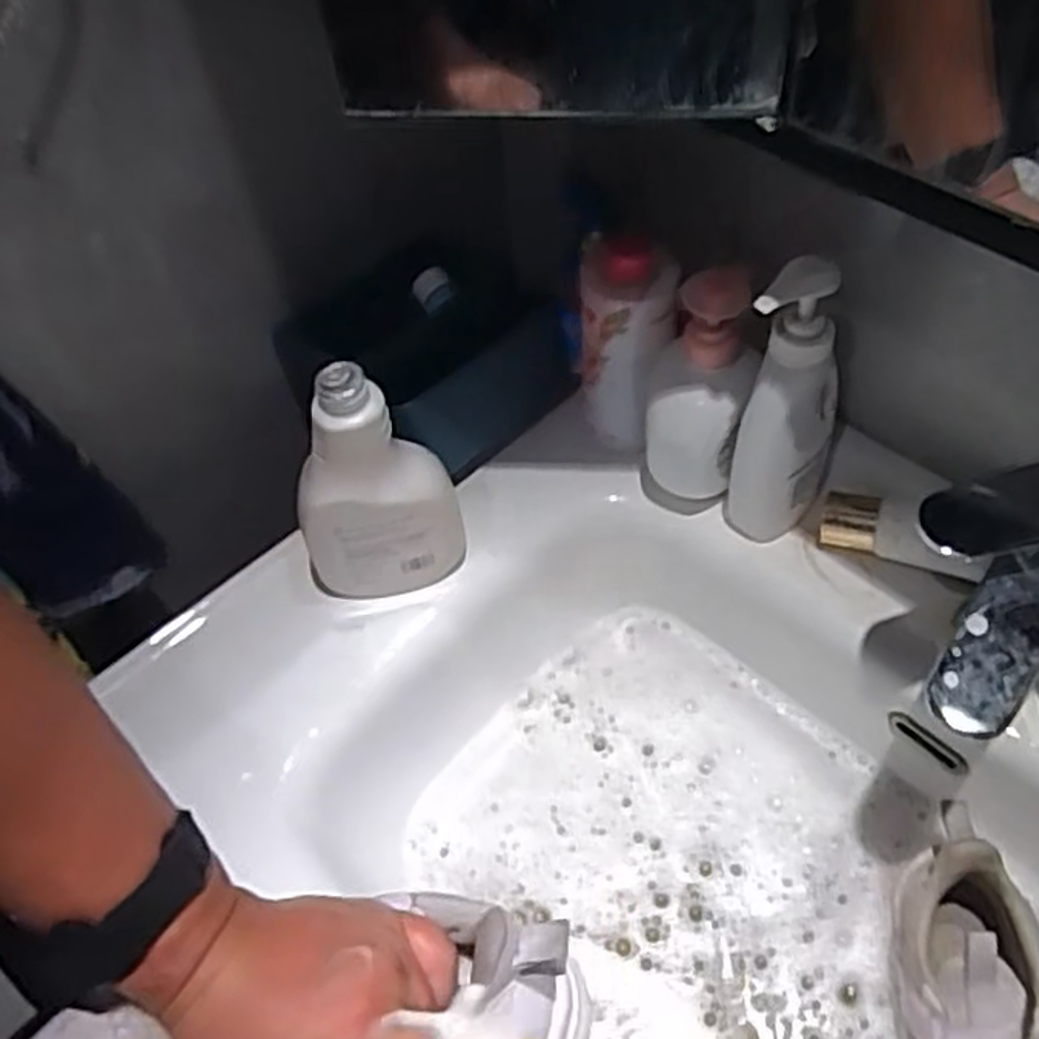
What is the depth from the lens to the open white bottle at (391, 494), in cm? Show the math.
Edges: (337, 361), (400, 595)
Real size across the view ≈ 14.6 cm
Size in pixels = √((400 - 337)² + (595 - 361)²) = 242 px
Focal length ≈ 930 px
Depth = focal length × real size / size in pixels = 930 × 14.6 / 242 = 56.1 cm
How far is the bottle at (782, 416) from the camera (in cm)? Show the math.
Edges: (811, 254), (769, 542)
Real size across the view ≈ 18.1 cm
Size in pixels = √((811 - 769)² + (542 - 254)²) = 291 px
Depth = focal length × real size / size in pixels = 930 × 18.1 / 291 = 57.8 cm
